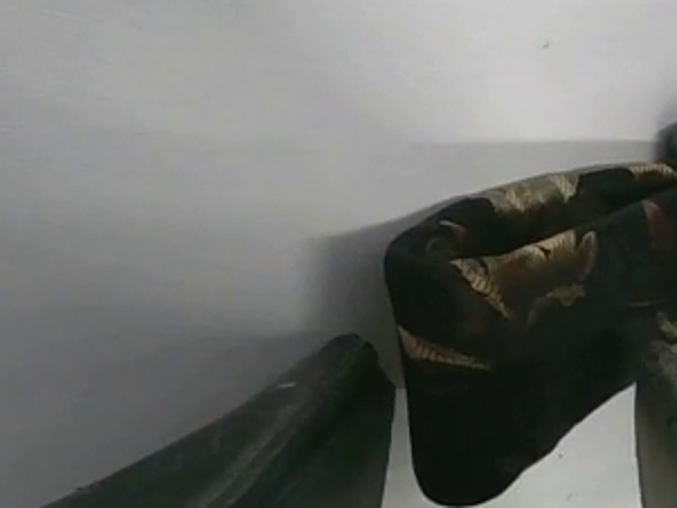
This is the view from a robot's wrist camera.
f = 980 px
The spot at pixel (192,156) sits 13 centimeters from the camera.
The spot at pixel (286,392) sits 12 centimeters from the camera.
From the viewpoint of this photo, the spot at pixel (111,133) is 12 centimeters away.
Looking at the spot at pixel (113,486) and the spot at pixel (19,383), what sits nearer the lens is the spot at pixel (113,486).
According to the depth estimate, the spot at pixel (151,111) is 13 centimeters from the camera.
